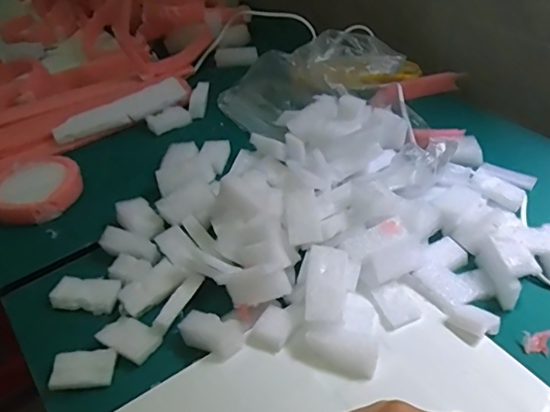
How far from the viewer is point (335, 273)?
17.23 inches

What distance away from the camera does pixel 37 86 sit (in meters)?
0.763

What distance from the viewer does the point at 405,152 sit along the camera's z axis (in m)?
0.524

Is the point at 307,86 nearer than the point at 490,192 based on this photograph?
No

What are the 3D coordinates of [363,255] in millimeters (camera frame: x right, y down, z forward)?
(76, 43, 460)

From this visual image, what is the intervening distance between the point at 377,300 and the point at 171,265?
0.620 ft

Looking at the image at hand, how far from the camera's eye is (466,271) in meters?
0.473

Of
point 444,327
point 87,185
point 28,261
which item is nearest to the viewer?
point 444,327

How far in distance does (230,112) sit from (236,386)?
36.9cm

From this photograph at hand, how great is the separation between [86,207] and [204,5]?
432 mm

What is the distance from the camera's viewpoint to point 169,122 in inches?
28.44

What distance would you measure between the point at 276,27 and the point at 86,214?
484mm

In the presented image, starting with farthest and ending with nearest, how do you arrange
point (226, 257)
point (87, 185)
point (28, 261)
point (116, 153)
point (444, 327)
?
point (116, 153)
point (87, 185)
point (28, 261)
point (226, 257)
point (444, 327)

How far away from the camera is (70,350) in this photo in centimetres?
44.6

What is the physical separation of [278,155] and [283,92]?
180 millimetres

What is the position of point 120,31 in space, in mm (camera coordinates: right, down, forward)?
(-216, -244, 758)

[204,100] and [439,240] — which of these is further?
[204,100]

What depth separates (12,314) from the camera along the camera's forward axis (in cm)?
49.0

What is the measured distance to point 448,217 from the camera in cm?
50.2

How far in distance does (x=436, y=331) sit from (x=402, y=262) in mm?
66

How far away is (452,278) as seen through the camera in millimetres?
460

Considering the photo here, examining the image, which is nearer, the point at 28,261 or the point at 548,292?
the point at 548,292

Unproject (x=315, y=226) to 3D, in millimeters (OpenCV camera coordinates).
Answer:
(36, 18, 471)
